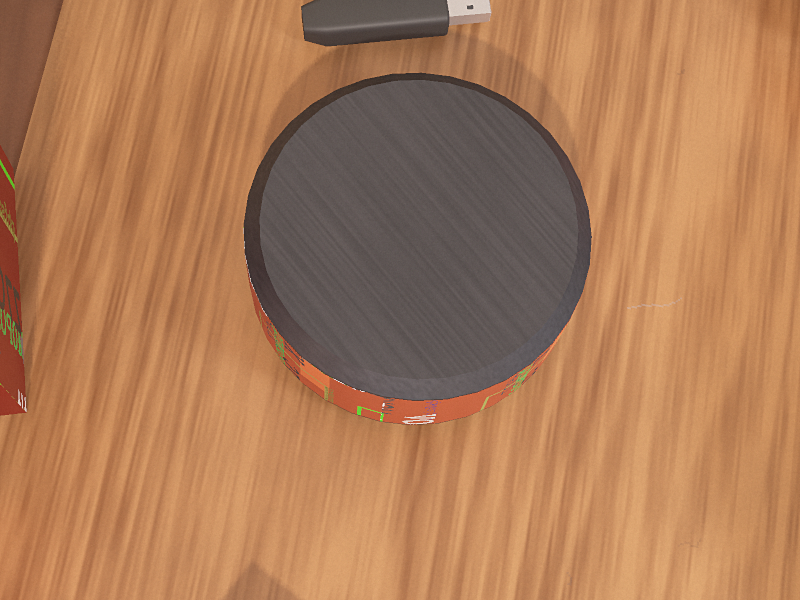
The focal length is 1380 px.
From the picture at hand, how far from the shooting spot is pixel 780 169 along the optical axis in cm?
38.1

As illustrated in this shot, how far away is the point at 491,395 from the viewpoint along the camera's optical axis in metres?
0.337

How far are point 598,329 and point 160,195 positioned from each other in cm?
12.2

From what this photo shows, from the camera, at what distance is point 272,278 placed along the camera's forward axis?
1.072 ft

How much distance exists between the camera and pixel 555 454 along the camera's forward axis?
353 millimetres

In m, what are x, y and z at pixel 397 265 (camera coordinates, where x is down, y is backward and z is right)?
(-0.008, -0.329, -0.001)

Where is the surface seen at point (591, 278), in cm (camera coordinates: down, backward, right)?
(-0.6, -36.8, 5.1)

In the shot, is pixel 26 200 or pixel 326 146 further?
pixel 26 200

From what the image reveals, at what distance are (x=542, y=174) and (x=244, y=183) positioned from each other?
0.274 ft

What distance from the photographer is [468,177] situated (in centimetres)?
33.7

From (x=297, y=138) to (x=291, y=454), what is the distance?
7.9cm

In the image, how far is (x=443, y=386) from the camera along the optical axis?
32.3 cm

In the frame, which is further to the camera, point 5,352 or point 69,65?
point 69,65

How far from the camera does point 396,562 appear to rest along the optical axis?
1.125 feet

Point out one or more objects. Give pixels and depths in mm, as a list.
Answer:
- can (415, 247): 331 mm

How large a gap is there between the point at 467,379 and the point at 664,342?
68mm

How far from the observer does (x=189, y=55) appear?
0.382 m

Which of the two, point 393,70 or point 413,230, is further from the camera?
point 393,70
